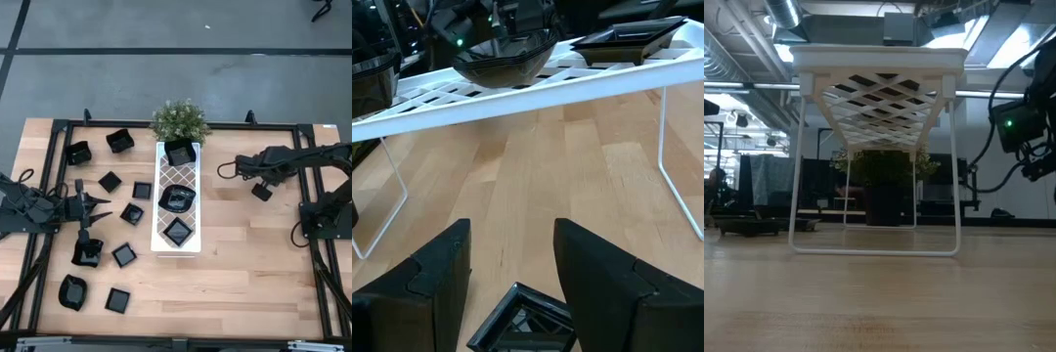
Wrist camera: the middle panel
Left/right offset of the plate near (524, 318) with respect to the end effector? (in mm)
Right 21 millimetres.
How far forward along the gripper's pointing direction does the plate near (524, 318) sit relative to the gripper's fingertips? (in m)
Roughly 0.090 metres.
